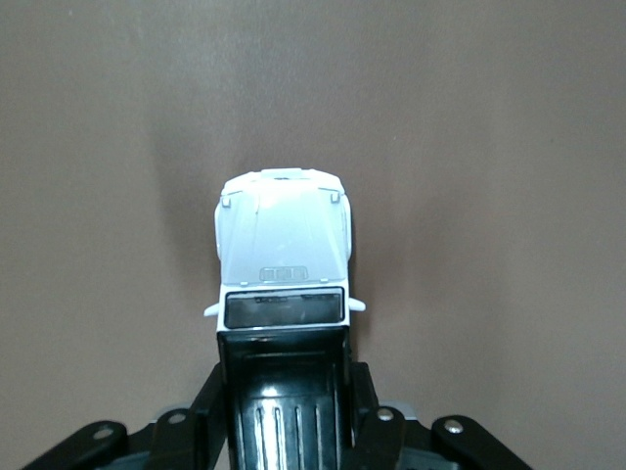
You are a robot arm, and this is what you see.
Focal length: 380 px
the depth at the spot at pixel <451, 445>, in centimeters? around 9.8 centimeters
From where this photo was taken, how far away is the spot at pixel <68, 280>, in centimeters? around 16.6 centimeters
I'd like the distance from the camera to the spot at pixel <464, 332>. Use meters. around 0.177 meters
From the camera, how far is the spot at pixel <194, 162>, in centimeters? around 16.0 centimeters
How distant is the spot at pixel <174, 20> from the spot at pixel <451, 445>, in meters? around 0.177 meters
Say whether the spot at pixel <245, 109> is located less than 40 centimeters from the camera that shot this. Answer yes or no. yes
